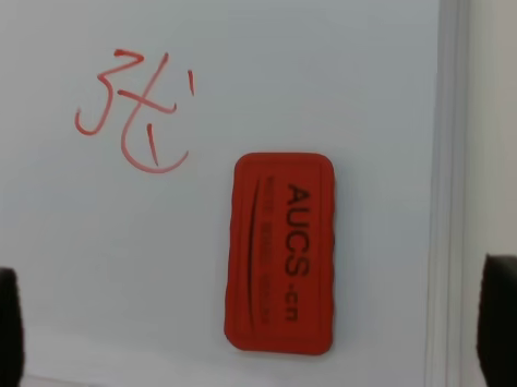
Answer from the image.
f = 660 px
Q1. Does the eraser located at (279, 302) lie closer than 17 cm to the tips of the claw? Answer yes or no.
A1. no

